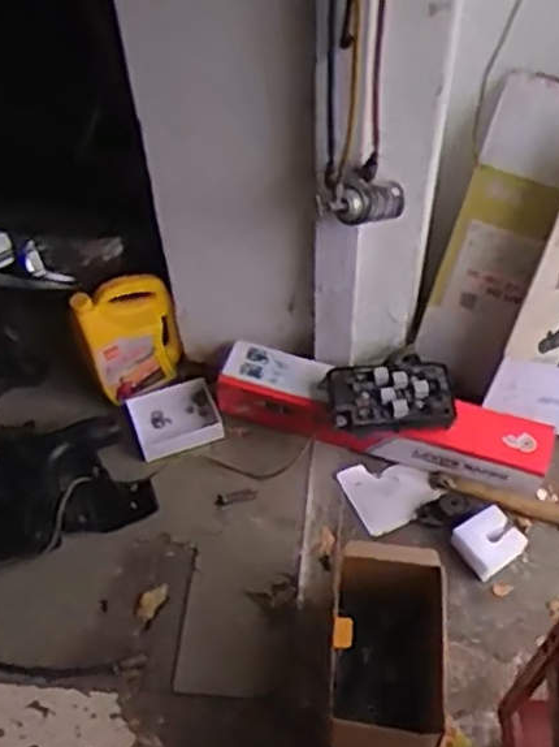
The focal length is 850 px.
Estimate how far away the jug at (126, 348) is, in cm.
177.2
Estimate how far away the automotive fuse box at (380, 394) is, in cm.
171.0
